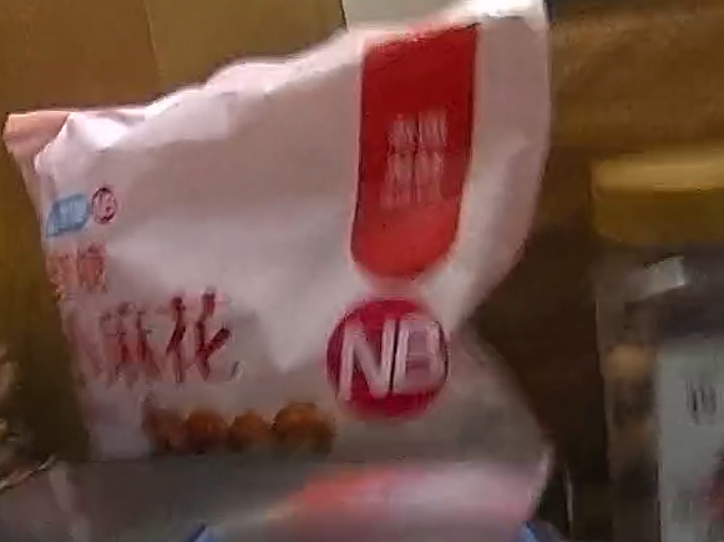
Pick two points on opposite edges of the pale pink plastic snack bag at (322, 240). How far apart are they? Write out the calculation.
True size ≈ 14.9 cm
Opposite edges: (272, 62), (381, 448)
Apparent size = √((381 − 272)² + (448 − 62)²) = 401 px
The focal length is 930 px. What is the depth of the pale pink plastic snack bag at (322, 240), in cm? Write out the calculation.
Depth = focal length × true size / apparent size = 930 × 14.9 / 401 = 34.6 cm
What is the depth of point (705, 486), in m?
0.276
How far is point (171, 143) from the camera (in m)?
0.344
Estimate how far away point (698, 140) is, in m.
0.336
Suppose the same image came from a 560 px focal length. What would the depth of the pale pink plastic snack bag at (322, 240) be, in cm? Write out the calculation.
Depth = focal length × true size / apparent size = 560 × 14.9 / 401 = 20.8 cm
